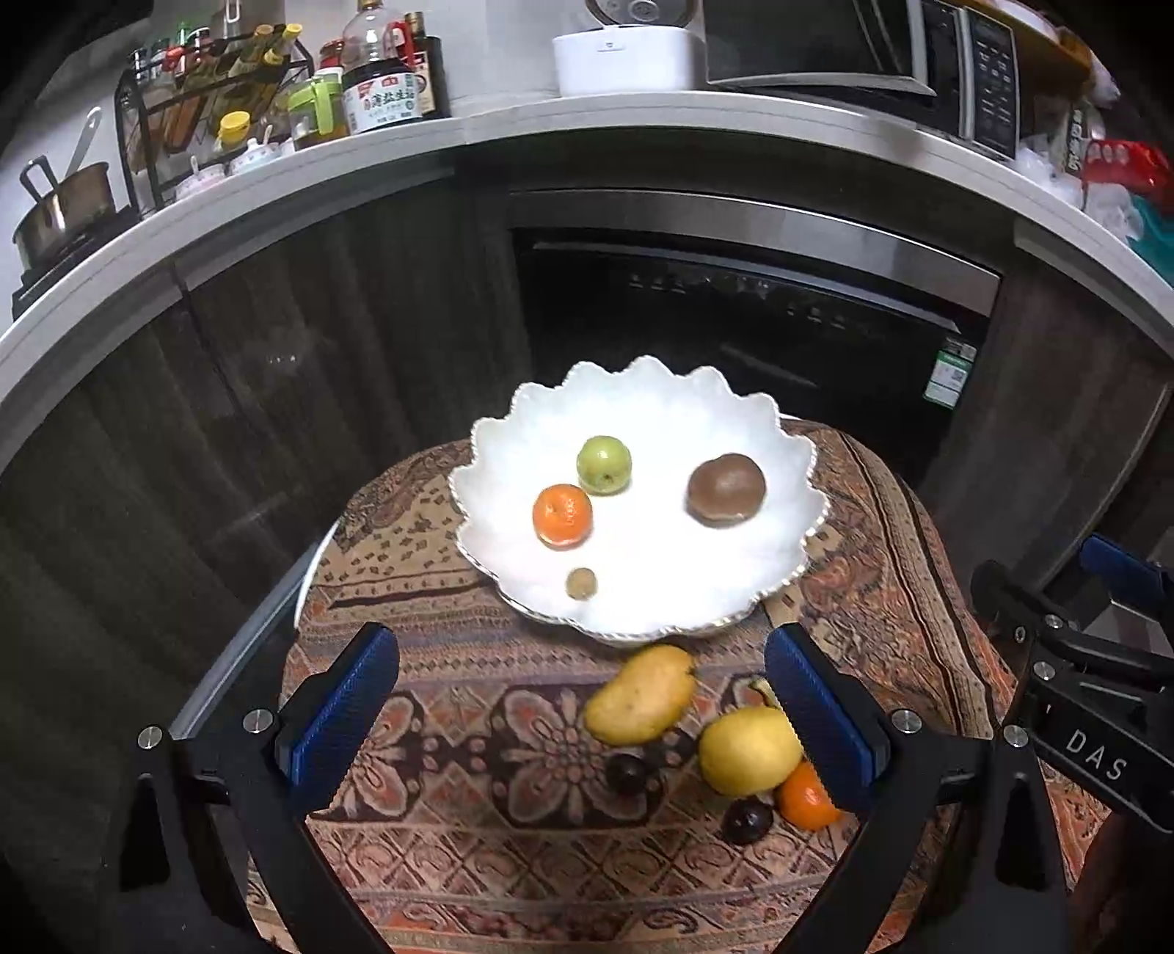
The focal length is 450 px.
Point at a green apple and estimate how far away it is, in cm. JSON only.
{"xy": [604, 464], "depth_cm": 37.4}
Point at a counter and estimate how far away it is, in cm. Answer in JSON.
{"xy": [514, 124], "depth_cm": 37.7}
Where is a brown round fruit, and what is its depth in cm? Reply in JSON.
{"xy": [726, 489], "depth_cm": 33.5}
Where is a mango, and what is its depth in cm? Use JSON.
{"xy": [639, 696], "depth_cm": 24.8}
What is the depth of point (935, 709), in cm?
22.6
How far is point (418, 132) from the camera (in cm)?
34.9
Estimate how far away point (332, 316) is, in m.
0.385
